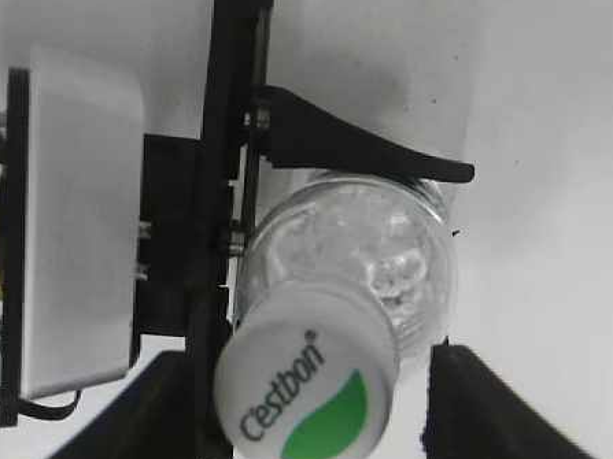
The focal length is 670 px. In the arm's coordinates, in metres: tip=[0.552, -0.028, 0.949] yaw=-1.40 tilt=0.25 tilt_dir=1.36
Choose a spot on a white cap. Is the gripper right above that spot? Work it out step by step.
White cap: at (306, 400)
Going straight down, the gripper lands at: (312, 396)
Offset right in the picture: about 0.000 m
Offset up in the picture: about 0.002 m
Picture right, in the arm's axes = (cos(yaw), sin(yaw)) = (cos(-1.40), sin(-1.40)) = (0.170, -0.985)
Picture up, in the arm's axes = (-sin(yaw), cos(yaw)) = (0.985, 0.170)
Move = offset right * picture right + offset up * picture up = 0.000 * (0.170, -0.985) + 0.002 * (0.985, 0.170) = (0.002, 0.000) m
New position = tip + move = (0.552, -0.028) + (0.002, 0.000) = (0.554, -0.028) m
Length of the move = sqrt(0.002^2 + 0.000^2) = 0.002 m
Lined up (within 0.02 m)? 0.002 < 0.02, so yes
